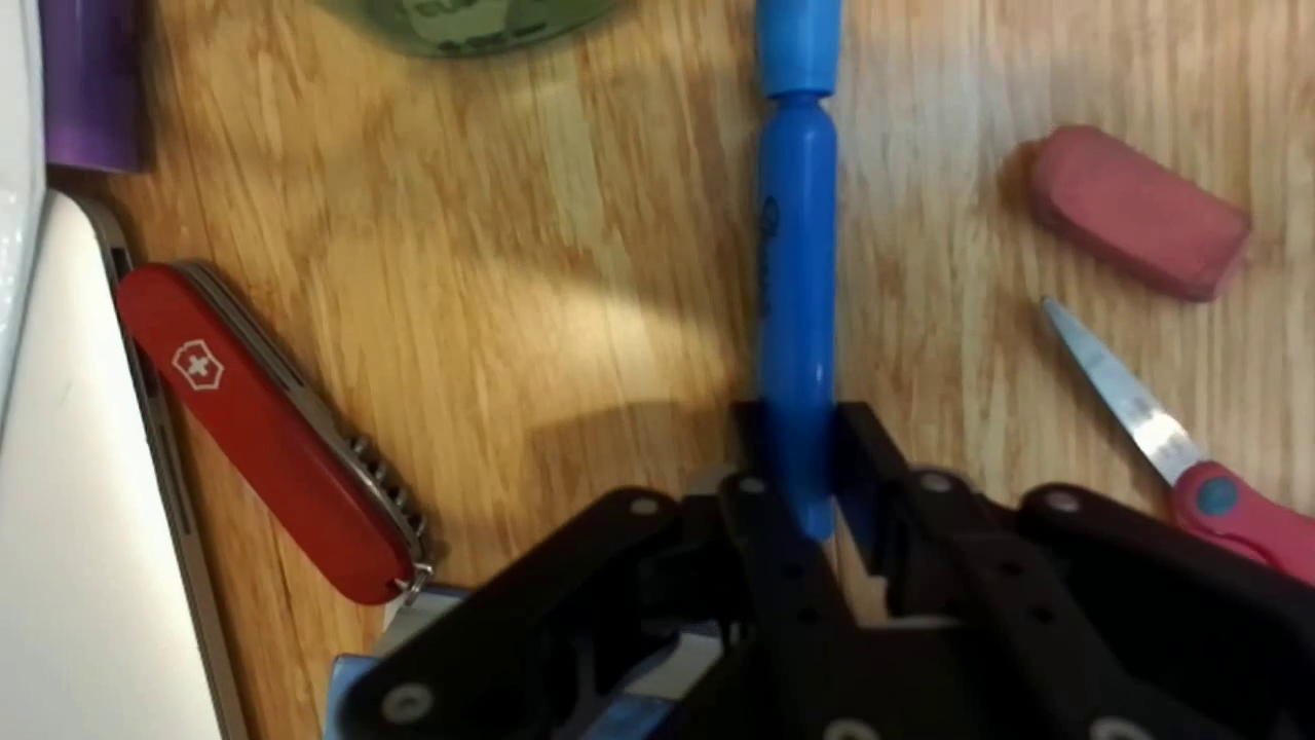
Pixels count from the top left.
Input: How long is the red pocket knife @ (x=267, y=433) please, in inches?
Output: It measures roughly 3.6 in.
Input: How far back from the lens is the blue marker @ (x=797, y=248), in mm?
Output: About 162 mm from the camera.
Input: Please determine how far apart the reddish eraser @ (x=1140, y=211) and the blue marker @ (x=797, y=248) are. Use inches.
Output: Approximately 3.0 in.
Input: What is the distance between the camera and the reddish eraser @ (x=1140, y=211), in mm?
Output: About 166 mm from the camera.
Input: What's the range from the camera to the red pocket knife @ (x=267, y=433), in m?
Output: The depth is 0.164 m.
